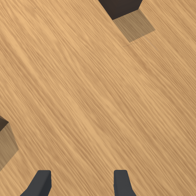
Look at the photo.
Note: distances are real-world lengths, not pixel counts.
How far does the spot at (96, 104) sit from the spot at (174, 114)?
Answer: It comes to 4.1 inches.
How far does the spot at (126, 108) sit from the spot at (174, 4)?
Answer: It comes to 7.9 inches.
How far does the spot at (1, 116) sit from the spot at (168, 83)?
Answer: It comes to 8.3 inches.
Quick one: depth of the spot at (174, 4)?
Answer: Maybe 11.1 inches.
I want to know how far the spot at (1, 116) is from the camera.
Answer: That's 7.5 inches.
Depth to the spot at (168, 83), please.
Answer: The depth is 9.3 inches.
